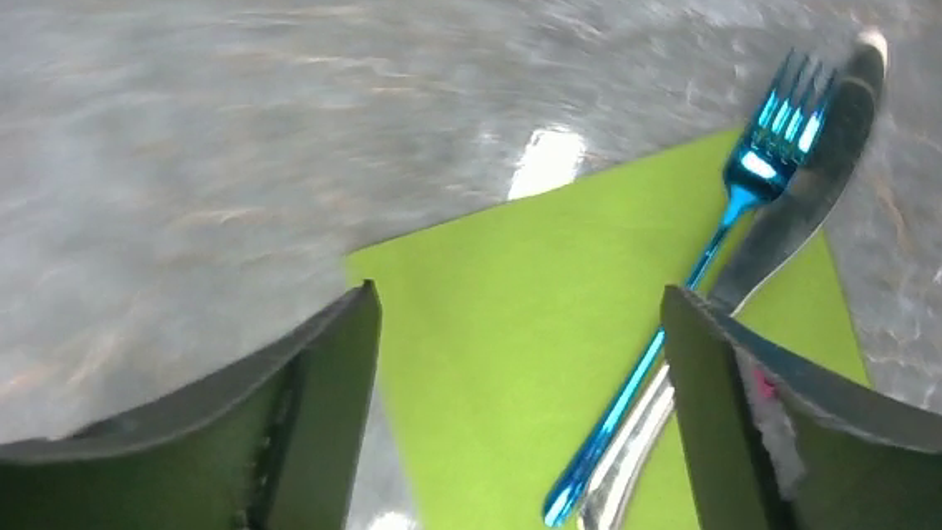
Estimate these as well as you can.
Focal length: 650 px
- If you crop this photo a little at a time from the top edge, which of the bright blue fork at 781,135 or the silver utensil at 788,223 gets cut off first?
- the bright blue fork
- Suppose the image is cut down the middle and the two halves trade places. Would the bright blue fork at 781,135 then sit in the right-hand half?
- no
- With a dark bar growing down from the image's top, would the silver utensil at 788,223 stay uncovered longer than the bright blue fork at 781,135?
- yes
